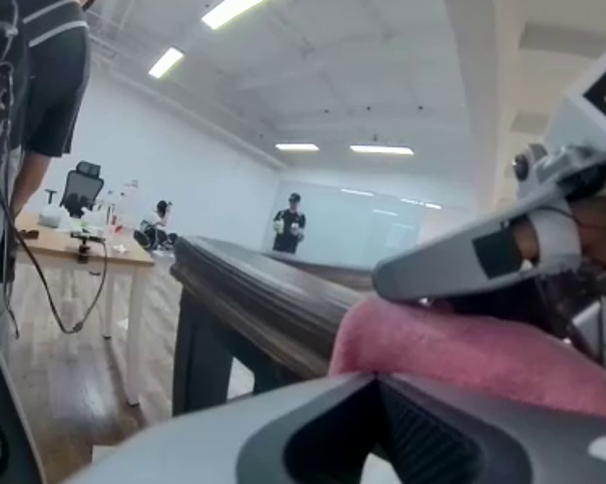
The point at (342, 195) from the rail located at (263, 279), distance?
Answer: About 17.9 feet apart.
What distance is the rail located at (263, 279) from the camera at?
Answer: It's 0.6 feet away.
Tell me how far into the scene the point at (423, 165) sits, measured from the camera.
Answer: About 14.7 feet.
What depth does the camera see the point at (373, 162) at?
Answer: 17.1 feet.
